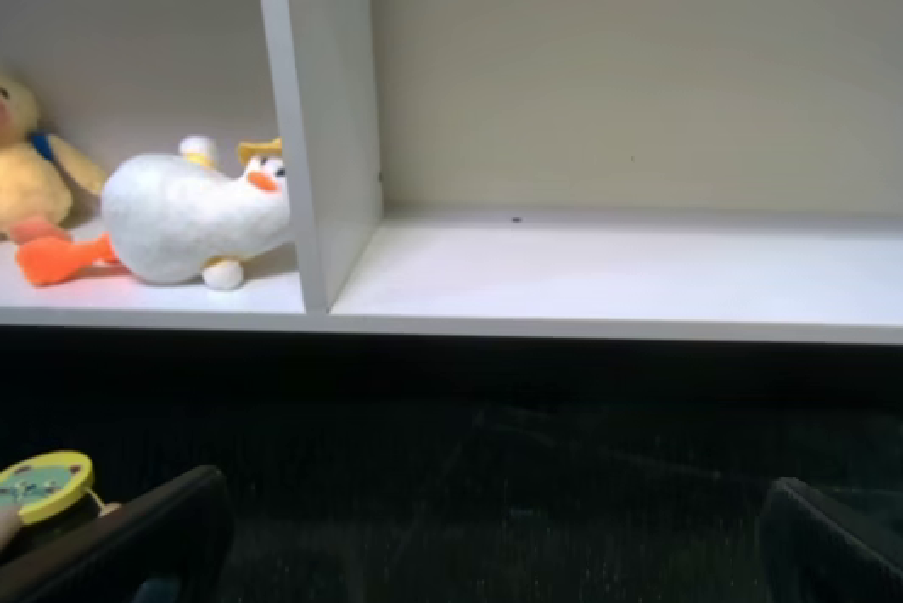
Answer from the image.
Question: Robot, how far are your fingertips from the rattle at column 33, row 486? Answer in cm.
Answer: 33.1

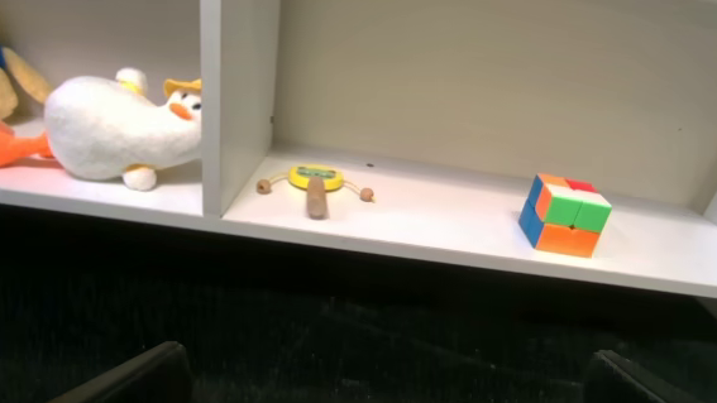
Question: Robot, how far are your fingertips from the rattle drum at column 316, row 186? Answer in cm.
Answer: 27.6

